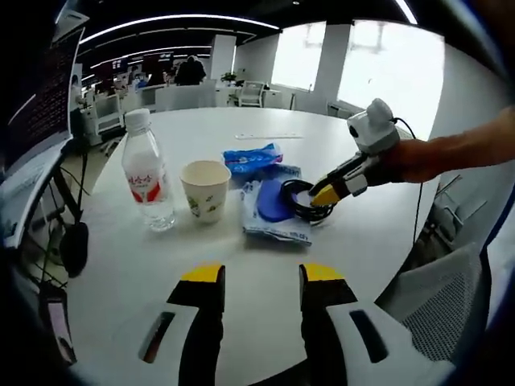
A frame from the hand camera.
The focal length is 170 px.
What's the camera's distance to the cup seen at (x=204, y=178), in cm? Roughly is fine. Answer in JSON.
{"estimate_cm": 25}

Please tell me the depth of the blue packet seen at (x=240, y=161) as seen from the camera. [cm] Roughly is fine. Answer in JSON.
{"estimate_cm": 37}

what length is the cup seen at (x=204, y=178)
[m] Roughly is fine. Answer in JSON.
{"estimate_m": 0.09}

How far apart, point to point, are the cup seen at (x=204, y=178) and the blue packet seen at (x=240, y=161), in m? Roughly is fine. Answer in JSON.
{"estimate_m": 0.13}

